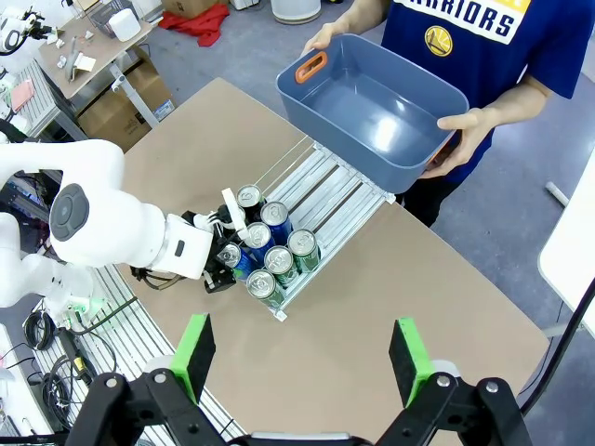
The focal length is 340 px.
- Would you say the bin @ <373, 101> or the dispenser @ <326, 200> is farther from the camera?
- The dispenser
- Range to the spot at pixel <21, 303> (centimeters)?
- 172.5 centimeters
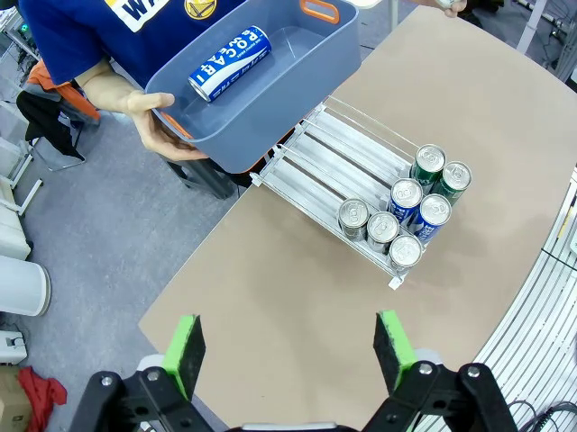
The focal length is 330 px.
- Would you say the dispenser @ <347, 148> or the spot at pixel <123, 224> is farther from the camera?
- The spot at pixel <123, 224>
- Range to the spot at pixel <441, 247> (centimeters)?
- 59.1 centimeters
